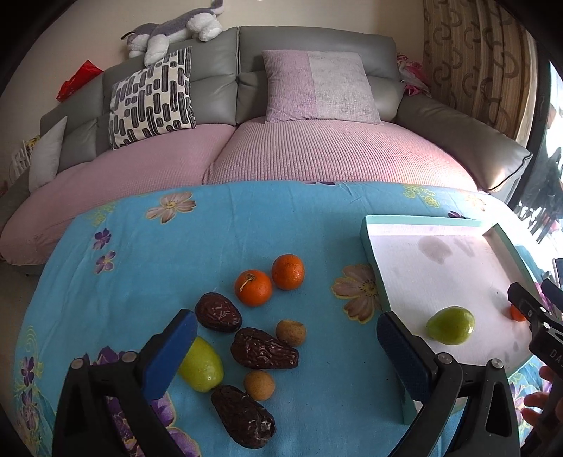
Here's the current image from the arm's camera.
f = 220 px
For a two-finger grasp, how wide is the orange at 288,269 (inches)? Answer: 1.3
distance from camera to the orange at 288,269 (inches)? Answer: 7.9
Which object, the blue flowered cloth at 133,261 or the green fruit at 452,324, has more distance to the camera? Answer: blue flowered cloth
